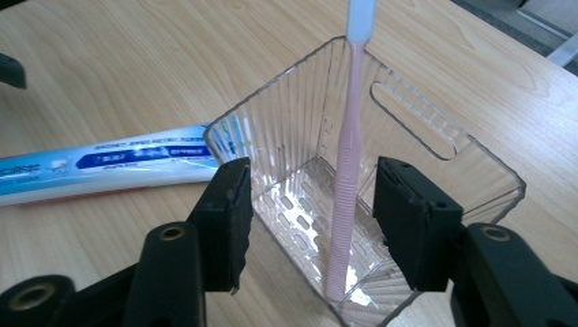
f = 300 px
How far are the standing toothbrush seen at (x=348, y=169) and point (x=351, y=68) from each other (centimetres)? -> 5.4 centimetres
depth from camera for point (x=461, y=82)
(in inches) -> 11.4 inches
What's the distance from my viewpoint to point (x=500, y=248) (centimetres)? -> 6.3 centimetres
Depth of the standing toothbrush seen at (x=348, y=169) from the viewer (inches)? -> 6.5 inches
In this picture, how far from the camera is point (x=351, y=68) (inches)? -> 6.0 inches
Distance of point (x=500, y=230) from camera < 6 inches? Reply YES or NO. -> YES
